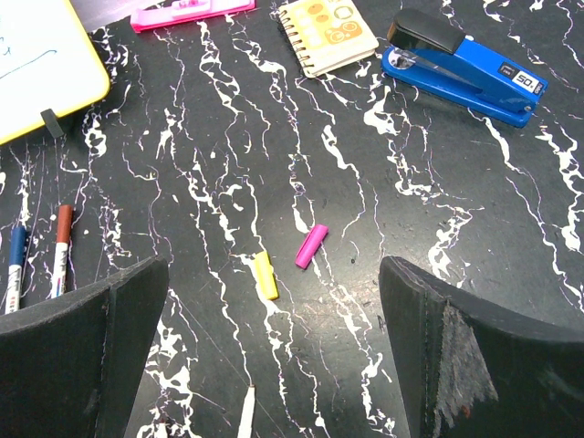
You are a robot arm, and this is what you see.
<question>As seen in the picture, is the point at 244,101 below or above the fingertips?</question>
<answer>The point at 244,101 appears above the fingertips in the picture.</answer>
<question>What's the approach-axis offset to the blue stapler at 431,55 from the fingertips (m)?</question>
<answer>Roughly 0.237m.</answer>
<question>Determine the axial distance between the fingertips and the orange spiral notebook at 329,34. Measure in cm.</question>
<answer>Roughly 32.1cm.</answer>
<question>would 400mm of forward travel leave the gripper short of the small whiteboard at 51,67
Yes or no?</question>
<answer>no</answer>
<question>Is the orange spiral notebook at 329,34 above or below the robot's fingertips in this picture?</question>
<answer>In the picture, the orange spiral notebook at 329,34 is above the robot's fingertips.</answer>
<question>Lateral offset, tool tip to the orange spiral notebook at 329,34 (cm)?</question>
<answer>Maybe 5.4cm right.</answer>
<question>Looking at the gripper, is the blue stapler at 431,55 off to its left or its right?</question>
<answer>Looks like right.</answer>
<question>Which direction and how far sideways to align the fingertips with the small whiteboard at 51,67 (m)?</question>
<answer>Roughly 0.251m left for the small whiteboard at 51,67.</answer>
